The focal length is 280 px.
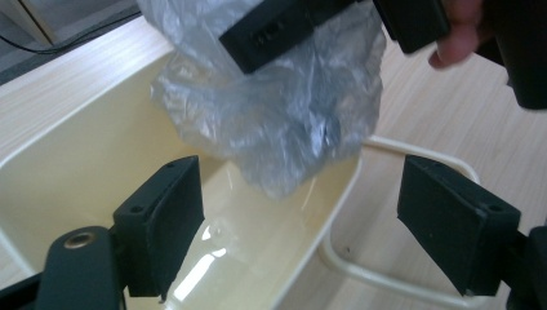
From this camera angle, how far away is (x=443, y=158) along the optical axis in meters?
0.33

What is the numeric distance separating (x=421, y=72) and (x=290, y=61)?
35.8 centimetres

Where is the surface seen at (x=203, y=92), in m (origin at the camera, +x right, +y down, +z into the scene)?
(-0.036, -0.032, 0.146)

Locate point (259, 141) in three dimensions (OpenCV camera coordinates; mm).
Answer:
(-7, -7, 151)

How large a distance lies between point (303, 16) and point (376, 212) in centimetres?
23.9

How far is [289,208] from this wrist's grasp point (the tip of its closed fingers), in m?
0.19

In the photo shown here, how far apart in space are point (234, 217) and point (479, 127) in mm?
338

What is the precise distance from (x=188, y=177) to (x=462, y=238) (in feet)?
0.25

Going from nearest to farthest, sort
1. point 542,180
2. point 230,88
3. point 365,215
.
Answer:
point 230,88 < point 365,215 < point 542,180

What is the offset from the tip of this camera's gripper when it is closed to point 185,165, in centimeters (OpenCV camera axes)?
(-3.8, -0.3, -2.5)

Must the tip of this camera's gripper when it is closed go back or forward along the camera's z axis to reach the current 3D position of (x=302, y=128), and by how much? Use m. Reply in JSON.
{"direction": "forward", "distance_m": 0.036}

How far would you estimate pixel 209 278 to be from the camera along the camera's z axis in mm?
254

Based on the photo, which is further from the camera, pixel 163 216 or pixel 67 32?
pixel 67 32

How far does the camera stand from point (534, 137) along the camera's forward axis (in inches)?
14.24

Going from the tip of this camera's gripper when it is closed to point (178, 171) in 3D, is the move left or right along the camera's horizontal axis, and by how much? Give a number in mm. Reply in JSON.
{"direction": "left", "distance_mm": 39}

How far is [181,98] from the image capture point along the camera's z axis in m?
0.15

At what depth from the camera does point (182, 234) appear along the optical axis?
8.2 cm

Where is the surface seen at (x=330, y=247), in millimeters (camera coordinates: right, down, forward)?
(57, 90, 270)

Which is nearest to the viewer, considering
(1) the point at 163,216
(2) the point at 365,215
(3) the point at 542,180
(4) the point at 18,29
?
(1) the point at 163,216

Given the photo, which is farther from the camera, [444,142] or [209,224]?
[444,142]

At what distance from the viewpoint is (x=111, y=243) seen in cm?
6.1

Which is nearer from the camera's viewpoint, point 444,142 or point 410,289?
point 410,289

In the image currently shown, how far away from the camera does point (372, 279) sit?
0.26 m

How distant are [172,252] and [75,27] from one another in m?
1.72

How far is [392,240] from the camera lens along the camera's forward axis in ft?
0.93

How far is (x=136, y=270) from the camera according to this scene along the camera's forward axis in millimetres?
65

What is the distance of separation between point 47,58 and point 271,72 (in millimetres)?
1532
